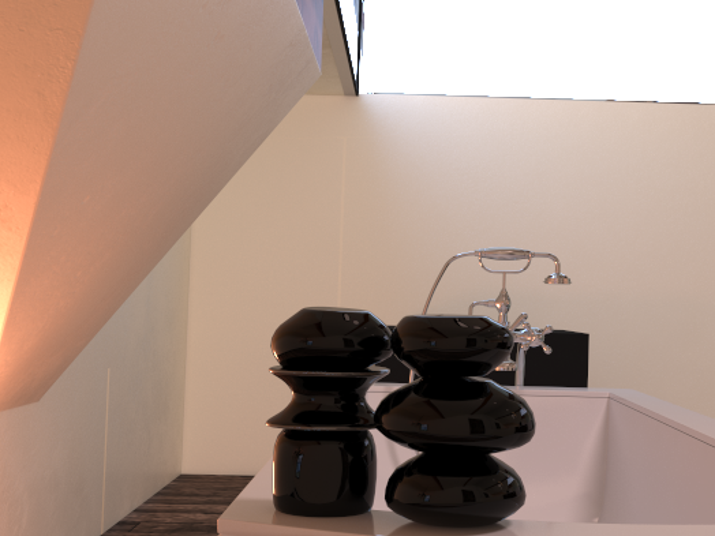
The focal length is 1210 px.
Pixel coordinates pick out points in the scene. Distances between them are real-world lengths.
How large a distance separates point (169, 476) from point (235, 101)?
3.15 metres

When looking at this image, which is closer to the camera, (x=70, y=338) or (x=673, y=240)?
(x=70, y=338)

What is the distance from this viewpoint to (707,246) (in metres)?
5.98

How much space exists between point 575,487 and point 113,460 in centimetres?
216

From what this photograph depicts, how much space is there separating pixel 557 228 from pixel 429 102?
90 cm

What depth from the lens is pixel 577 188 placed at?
6.01m

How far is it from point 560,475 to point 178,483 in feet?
10.0

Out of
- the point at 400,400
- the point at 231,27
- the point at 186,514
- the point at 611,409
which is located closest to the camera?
the point at 400,400

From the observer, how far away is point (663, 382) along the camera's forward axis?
5967mm

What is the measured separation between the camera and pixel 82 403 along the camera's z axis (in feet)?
13.6

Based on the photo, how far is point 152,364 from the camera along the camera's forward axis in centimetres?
525

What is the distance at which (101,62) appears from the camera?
2.02 m

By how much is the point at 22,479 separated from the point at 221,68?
1496 mm

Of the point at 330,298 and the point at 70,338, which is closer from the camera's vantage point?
the point at 70,338

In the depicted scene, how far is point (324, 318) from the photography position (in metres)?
1.19

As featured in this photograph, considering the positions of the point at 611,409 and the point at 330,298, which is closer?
the point at 611,409

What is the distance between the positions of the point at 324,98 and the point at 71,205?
3723 mm

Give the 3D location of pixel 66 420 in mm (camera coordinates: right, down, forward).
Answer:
(-929, 490, 3945)

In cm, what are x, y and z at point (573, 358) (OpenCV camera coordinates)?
(88, 37, 488)

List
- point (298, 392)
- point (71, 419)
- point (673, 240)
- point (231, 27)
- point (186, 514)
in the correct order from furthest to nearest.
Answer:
point (673, 240) → point (186, 514) → point (71, 419) → point (231, 27) → point (298, 392)

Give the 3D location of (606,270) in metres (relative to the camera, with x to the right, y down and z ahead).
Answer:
(1.25, 0.01, 5.99)

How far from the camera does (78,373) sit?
4067mm

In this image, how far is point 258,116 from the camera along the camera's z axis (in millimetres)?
3325
